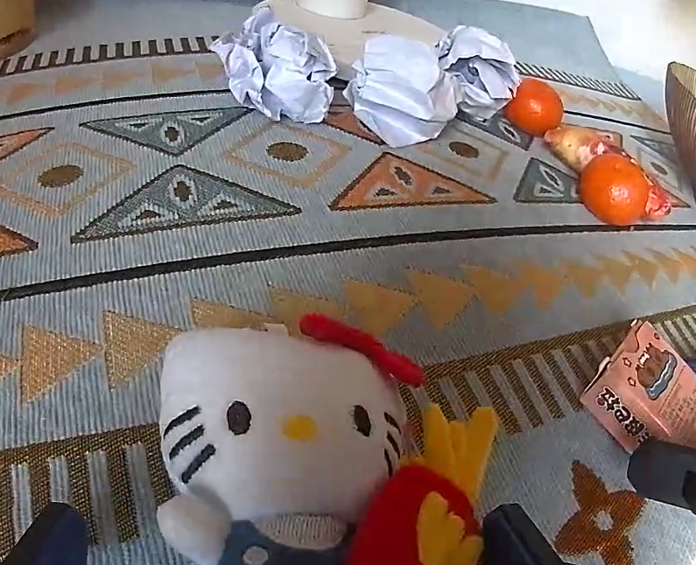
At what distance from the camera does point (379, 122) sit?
257mm

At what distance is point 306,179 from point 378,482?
0.152m

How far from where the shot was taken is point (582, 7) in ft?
1.681

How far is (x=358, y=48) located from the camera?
31.7cm

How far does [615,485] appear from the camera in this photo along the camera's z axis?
0.155 meters

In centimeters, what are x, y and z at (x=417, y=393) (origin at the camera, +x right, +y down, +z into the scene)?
(2.2, 3.3, 16.2)

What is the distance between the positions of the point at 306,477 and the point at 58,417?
7.6cm

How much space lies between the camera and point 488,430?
124 millimetres

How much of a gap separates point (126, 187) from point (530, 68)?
0.382 meters

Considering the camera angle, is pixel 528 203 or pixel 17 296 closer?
pixel 17 296

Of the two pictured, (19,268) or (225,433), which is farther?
(19,268)

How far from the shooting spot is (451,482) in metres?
0.110

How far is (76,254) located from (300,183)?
9.7 centimetres

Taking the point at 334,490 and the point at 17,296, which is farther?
the point at 17,296

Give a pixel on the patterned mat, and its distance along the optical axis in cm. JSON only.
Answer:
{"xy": [77, 249], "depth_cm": 17.1}

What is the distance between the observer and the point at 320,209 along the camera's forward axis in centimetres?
21.5

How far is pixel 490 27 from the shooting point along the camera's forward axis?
1.533 feet

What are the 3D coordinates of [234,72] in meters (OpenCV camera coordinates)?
(-0.050, -0.099, 0.233)
